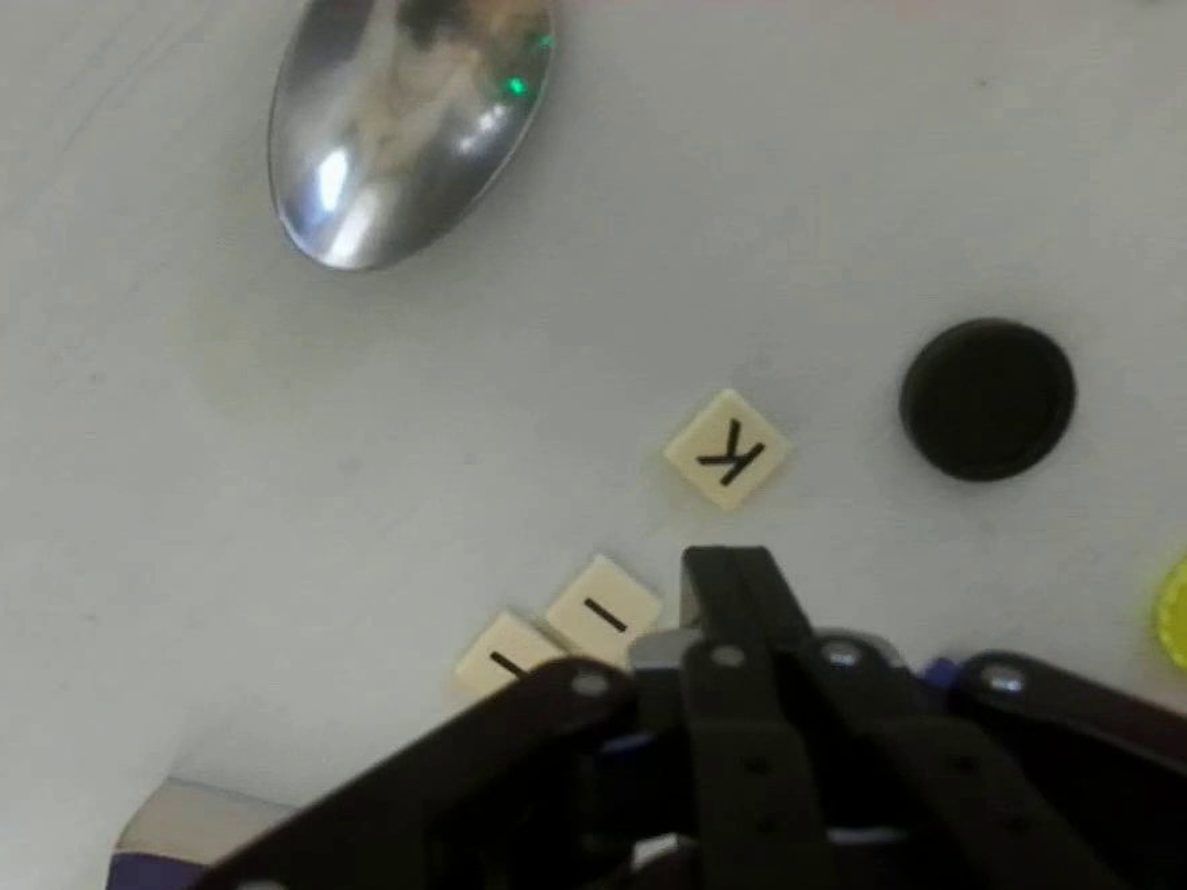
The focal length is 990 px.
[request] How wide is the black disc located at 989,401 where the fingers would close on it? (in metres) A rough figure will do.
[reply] 0.03 metres
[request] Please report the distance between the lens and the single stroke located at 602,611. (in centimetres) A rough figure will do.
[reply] 21 centimetres.
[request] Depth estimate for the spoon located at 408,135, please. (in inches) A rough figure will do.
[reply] Depth: 6 inches.
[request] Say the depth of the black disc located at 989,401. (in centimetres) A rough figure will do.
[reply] I'd estimate 19 centimetres.
